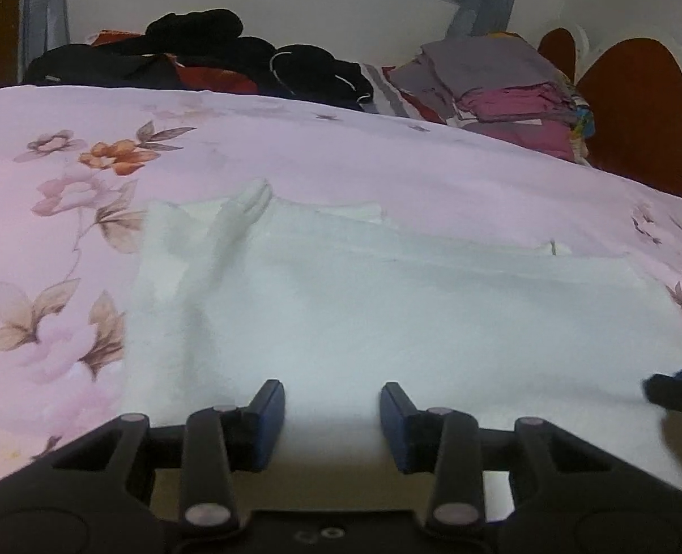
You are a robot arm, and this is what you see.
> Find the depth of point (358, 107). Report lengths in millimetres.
It's 1150 mm away.
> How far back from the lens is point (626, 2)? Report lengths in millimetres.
That's 1153 mm.
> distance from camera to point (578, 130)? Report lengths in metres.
1.281 m.
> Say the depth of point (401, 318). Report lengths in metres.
0.216 m.
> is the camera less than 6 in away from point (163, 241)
No.
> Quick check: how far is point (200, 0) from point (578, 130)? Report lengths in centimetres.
Just about 156.6 cm.
